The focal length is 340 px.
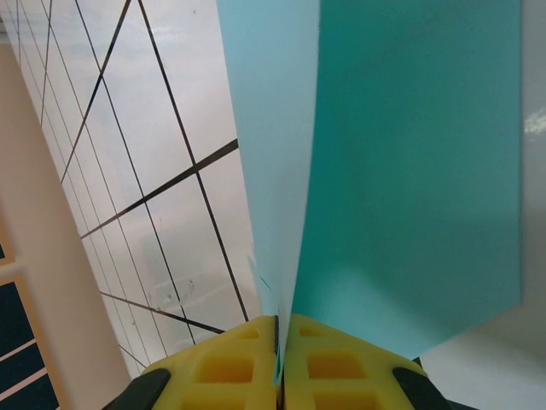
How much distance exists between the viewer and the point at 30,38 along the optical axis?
1.400 feet

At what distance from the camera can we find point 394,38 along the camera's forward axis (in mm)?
80

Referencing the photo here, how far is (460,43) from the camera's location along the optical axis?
0.232 ft

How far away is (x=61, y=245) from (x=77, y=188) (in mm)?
185

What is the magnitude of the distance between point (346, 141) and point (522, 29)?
46mm

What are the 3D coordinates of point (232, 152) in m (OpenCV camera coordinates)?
(-0.018, -0.025, 0.149)

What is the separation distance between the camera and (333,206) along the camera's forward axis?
0.110 metres

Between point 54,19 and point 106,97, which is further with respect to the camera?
point 54,19

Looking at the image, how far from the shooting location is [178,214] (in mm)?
216

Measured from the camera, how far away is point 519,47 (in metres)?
0.064

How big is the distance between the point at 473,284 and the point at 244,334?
2.27 inches

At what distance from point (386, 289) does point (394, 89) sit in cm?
5.8

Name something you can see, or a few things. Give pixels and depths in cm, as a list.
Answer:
- paper (273, 127): 12.2 cm

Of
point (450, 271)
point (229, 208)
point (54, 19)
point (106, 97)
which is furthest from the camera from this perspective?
point (54, 19)

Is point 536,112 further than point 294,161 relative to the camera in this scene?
No

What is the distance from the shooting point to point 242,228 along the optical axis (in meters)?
0.161

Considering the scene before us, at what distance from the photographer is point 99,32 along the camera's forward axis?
232mm

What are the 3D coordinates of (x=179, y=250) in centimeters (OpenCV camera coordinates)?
(-6.4, 2.9, 23.3)
